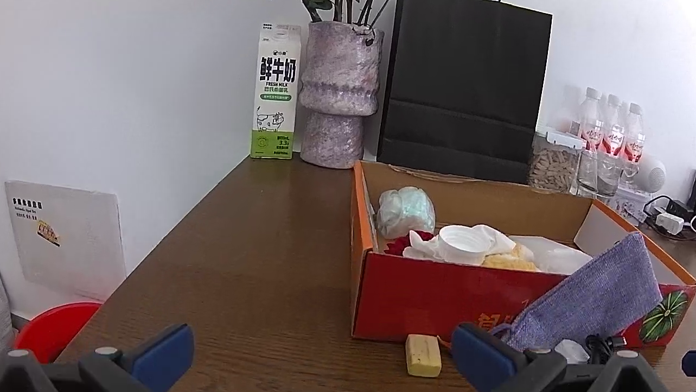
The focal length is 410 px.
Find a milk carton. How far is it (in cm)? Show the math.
Position in the image: (276, 89)
Edge pixels: (255, 89), (297, 93)
Size in pixels = sqrt((297 - 255)^2 + (93 - 89)^2) = 42 px
True size ≈ 6.9 cm
Distance = focal length * true size / size in pixels = 410 * 6.9 / 42 = 67.4 cm
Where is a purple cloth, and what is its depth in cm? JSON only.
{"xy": [614, 290], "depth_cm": 23.9}
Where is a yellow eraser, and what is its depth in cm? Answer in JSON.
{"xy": [421, 349], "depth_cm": 25.9}
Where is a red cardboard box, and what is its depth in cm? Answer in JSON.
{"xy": [400, 297], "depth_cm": 26.0}
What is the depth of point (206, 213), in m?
0.46
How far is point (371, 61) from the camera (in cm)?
60.2
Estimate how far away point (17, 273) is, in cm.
101.0
